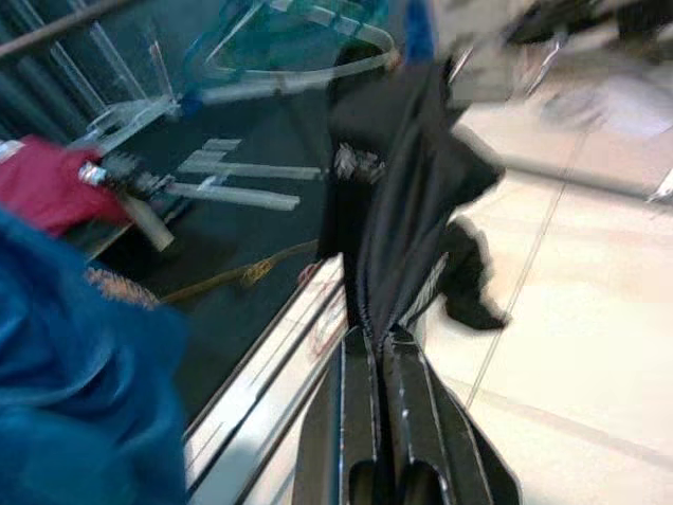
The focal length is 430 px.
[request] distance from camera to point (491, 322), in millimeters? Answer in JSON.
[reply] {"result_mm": 1012}
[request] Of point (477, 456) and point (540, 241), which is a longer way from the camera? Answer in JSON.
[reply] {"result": "point (540, 241)"}
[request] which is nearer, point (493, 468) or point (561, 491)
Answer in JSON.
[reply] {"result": "point (493, 468)"}
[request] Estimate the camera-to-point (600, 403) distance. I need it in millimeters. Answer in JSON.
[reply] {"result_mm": 815}
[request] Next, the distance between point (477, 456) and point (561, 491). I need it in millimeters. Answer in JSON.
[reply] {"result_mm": 857}
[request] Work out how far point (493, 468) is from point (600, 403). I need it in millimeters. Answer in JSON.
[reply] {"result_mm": 913}
